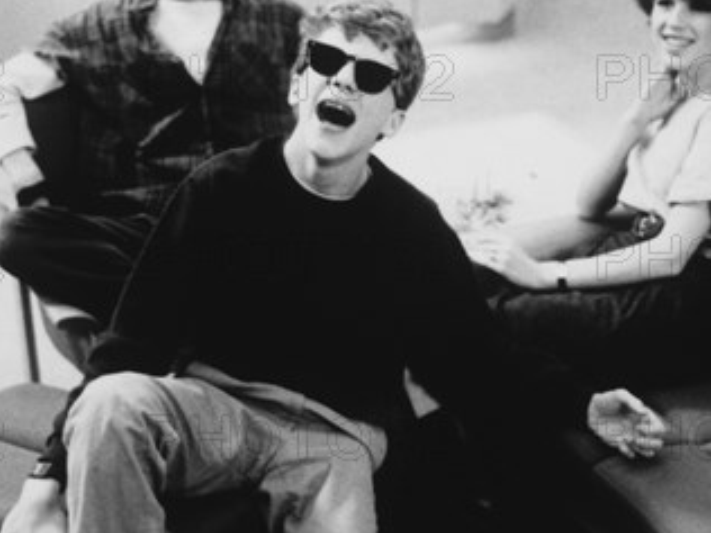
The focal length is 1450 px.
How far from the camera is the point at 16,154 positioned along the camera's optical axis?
324cm

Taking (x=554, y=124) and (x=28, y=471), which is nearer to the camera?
(x=28, y=471)

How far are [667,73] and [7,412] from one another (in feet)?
4.98

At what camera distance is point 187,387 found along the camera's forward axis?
96.1 inches

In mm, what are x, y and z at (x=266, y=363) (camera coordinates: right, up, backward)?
(-157, -171, -2555)

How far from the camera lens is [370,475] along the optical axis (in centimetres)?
256

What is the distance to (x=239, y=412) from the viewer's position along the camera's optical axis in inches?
98.3

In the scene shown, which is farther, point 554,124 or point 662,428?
point 554,124

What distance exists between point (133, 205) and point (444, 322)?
3.15ft

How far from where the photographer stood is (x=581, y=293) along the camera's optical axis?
9.78 feet

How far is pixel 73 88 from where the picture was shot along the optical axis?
3371mm

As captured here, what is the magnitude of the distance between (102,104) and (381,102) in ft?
3.39

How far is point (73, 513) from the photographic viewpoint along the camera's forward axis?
2280 mm

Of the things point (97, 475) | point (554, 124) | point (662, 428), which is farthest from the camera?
point (554, 124)

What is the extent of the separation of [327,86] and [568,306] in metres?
0.76

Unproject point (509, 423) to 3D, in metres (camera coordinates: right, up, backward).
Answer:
(0.30, -0.30, -2.79)

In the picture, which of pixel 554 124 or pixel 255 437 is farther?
pixel 554 124

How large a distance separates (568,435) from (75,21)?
152 cm

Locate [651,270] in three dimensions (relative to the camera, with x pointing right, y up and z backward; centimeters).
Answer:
(60, -1, -293)

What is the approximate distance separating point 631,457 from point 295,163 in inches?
32.9

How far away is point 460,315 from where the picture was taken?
104 inches

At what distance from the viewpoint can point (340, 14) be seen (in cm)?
255

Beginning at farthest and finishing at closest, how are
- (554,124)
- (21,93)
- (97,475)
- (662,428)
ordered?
(554,124)
(21,93)
(662,428)
(97,475)
